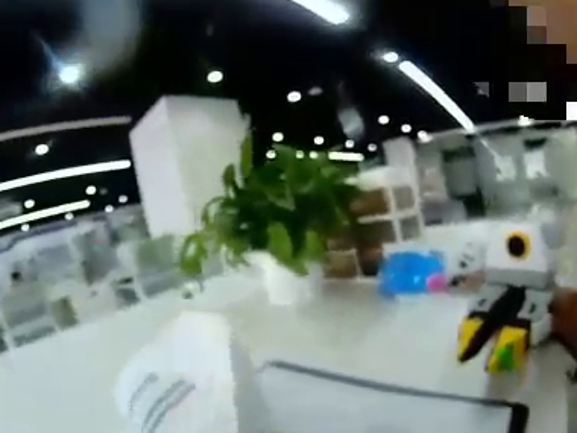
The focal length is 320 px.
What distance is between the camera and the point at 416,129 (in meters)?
4.959

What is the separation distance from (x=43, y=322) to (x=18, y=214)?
9.133 ft

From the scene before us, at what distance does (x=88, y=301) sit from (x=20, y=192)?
2.991 m

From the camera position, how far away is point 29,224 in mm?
3712

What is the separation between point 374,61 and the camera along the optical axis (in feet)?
12.058

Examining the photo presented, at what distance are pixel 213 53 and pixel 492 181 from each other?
4239 millimetres

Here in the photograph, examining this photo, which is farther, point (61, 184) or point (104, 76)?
point (61, 184)

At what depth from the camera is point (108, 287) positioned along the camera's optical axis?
233.3cm

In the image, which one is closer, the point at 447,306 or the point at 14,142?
the point at 447,306

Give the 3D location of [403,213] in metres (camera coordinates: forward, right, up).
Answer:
(0.717, 0.264, 0.015)

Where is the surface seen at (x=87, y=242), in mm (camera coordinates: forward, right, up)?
(4233, -3032, -272)

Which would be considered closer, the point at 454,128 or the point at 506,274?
the point at 506,274

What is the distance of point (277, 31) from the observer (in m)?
2.962

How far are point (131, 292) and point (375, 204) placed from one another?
2364mm

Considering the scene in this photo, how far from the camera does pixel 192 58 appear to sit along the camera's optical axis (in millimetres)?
3089

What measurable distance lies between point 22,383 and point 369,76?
4.577 metres

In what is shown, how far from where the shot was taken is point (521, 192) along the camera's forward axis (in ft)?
13.257

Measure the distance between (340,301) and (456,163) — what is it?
16.117 ft

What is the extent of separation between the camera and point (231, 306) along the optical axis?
2.510 ft

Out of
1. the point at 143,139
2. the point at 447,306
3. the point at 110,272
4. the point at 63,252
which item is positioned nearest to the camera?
the point at 447,306

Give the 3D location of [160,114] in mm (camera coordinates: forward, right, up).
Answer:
(3288, -1367, 1187)

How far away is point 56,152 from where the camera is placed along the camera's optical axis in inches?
147.02

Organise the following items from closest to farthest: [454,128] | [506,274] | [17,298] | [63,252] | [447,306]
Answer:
1. [506,274]
2. [447,306]
3. [17,298]
4. [63,252]
5. [454,128]
